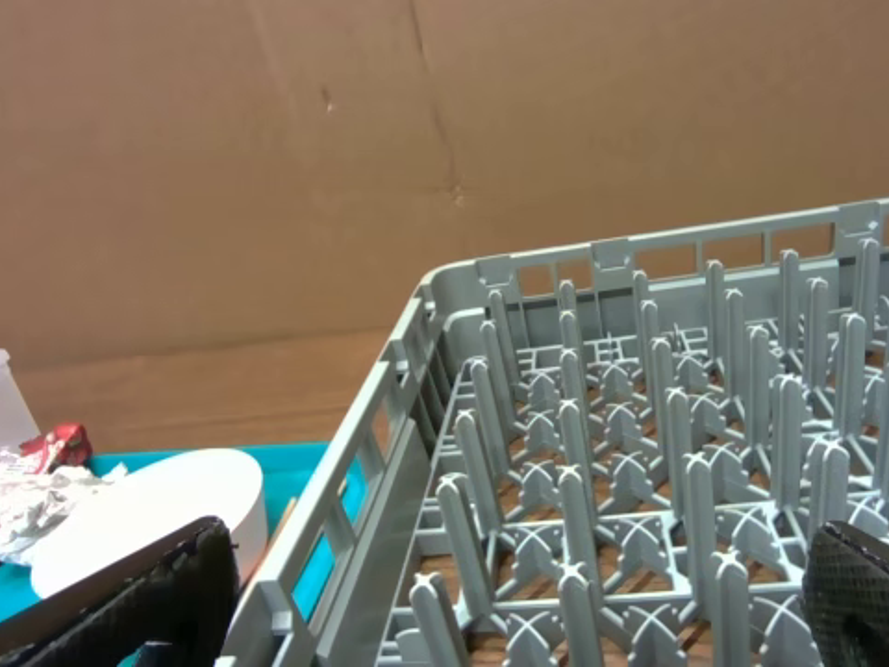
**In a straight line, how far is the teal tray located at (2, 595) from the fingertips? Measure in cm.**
44.2 centimeters.

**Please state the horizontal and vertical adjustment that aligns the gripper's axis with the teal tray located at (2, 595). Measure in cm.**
Left by 32.2 centimeters, down by 23.2 centimeters.

